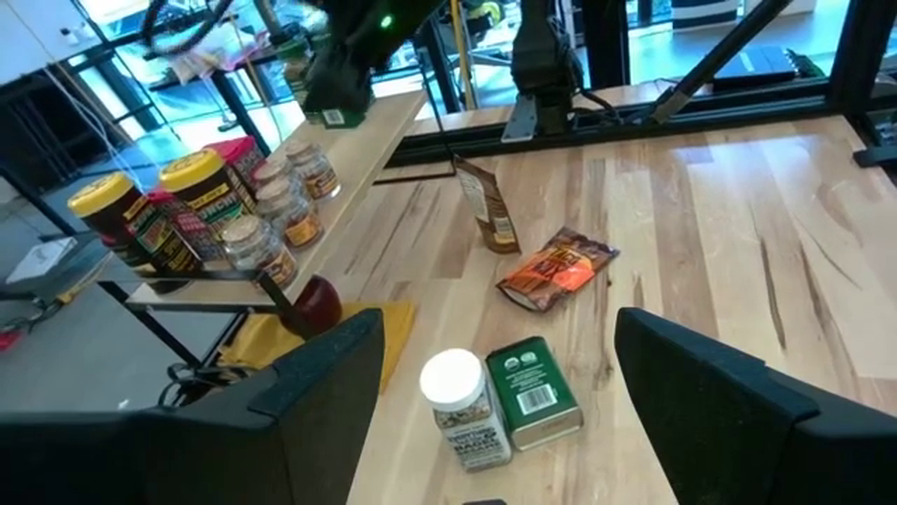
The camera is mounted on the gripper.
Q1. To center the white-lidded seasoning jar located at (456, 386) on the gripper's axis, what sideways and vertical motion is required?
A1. left 8 mm, down 135 mm

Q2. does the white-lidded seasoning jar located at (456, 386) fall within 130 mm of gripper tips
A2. nope

